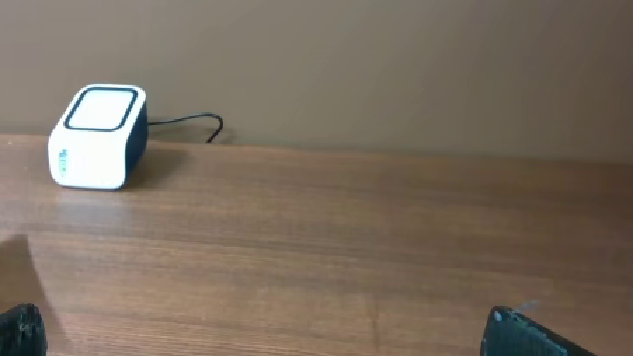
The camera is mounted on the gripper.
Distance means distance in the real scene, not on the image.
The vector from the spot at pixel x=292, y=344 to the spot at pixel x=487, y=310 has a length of 16.2 cm.
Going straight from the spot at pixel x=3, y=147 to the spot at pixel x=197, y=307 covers 41.6 cm.
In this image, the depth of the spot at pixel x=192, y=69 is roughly 58.7 cm.
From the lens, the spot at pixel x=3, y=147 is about 56.5 cm away.
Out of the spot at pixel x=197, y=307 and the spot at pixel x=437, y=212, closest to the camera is the spot at pixel x=197, y=307.
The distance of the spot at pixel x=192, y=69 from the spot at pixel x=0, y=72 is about 27.4 cm.
